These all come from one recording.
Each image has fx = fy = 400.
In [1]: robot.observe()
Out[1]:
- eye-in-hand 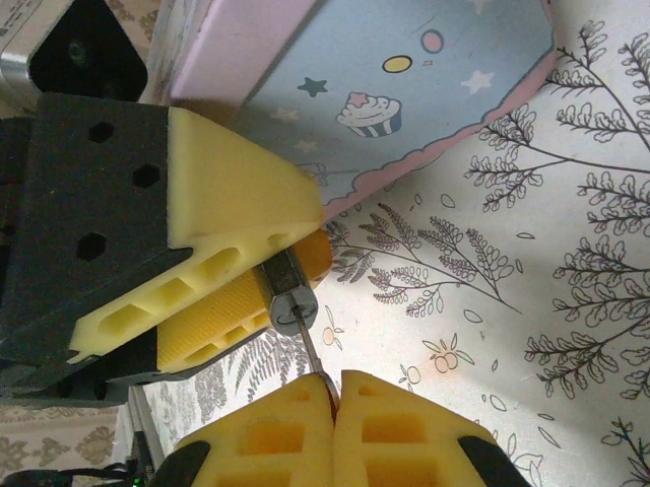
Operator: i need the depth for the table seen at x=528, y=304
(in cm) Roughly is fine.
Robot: 10 centimetres.
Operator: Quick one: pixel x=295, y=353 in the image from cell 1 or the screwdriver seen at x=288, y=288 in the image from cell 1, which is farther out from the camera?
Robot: Pixel x=295, y=353 in the image from cell 1.
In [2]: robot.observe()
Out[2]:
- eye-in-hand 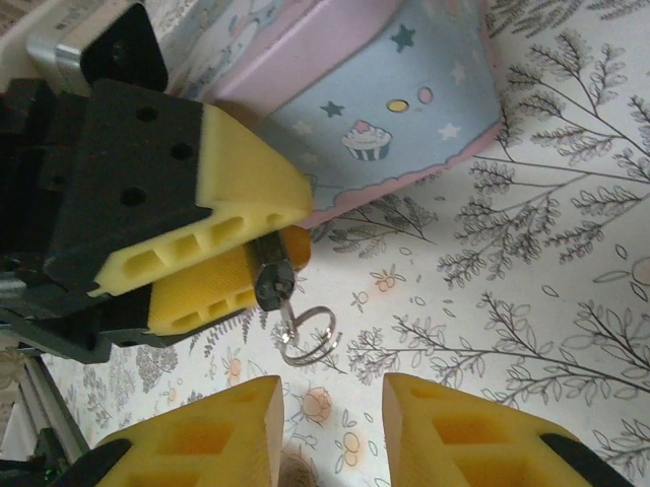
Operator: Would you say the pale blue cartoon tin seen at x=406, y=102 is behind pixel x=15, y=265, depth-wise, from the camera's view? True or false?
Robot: True.
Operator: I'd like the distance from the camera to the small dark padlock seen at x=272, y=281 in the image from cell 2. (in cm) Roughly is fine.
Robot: 12 centimetres.
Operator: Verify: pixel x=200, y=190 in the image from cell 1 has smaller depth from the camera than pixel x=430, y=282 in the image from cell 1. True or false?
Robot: True.
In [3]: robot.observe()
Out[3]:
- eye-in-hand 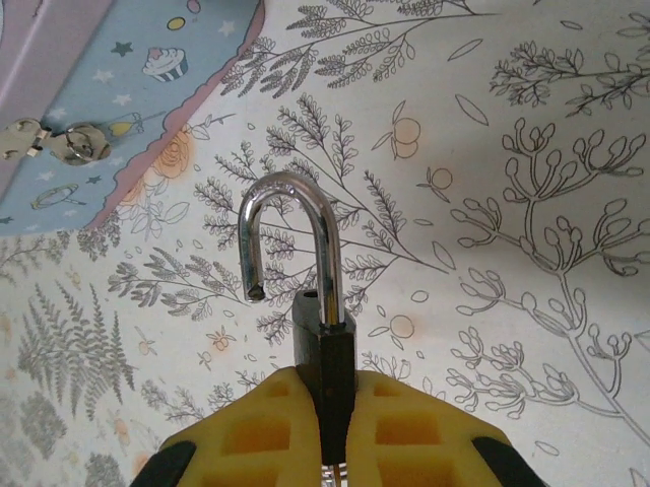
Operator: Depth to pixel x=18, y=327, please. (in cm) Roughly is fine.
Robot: 31 centimetres.
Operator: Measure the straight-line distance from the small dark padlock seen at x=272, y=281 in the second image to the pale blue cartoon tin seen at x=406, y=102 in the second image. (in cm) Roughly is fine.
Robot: 7 centimetres.
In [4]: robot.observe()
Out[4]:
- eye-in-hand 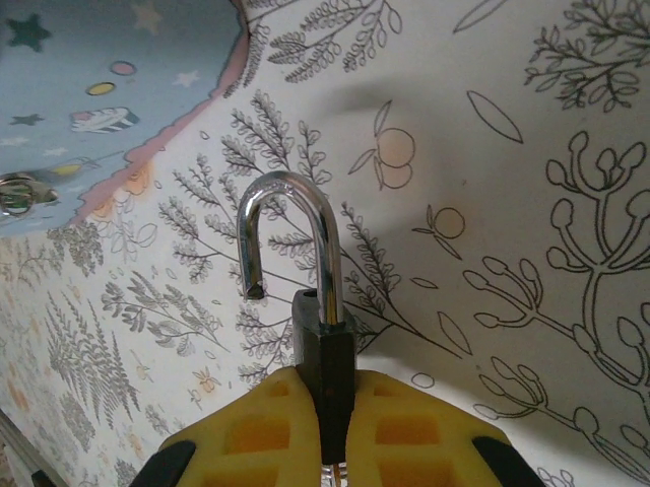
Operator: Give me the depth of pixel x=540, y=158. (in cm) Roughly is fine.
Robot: 7 centimetres.
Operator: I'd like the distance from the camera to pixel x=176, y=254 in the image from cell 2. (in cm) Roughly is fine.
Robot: 11 centimetres.
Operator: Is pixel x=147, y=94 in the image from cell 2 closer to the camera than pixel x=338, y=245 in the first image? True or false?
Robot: True.
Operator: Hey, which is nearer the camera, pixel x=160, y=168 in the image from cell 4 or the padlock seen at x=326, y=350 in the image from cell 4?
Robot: The padlock seen at x=326, y=350 in the image from cell 4.
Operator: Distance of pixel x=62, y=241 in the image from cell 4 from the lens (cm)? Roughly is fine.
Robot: 23 centimetres.
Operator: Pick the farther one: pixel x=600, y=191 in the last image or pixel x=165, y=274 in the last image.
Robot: Pixel x=165, y=274 in the last image.
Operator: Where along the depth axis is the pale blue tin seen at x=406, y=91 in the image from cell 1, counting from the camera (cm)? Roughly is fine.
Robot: 10 centimetres.
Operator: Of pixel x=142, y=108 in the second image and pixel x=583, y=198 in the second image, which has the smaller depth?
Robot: Pixel x=142, y=108 in the second image.
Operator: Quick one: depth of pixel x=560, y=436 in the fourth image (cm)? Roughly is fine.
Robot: 8 centimetres.
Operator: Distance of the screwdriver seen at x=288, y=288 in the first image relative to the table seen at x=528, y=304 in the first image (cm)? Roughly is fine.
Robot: 6 centimetres.
